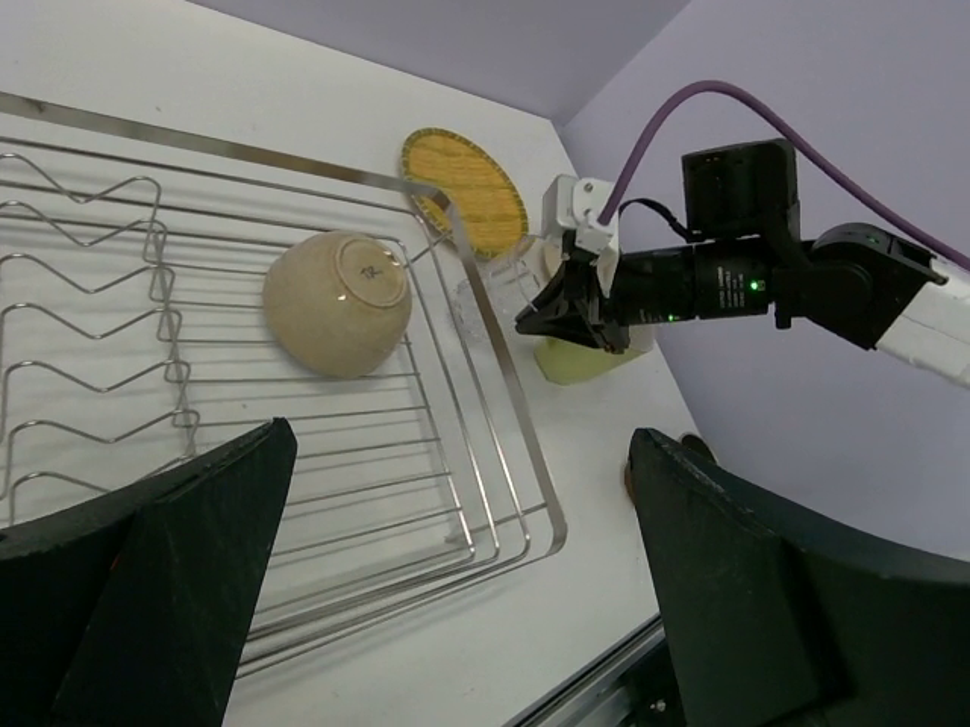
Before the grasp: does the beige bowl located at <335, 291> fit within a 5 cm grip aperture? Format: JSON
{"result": false}
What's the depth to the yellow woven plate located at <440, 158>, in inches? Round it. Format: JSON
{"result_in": 27}
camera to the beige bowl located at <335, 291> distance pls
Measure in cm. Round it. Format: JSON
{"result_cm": 42}
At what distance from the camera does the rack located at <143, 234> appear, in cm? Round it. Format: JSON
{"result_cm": 43}
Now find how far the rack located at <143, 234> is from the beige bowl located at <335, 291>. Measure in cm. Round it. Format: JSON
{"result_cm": 16}
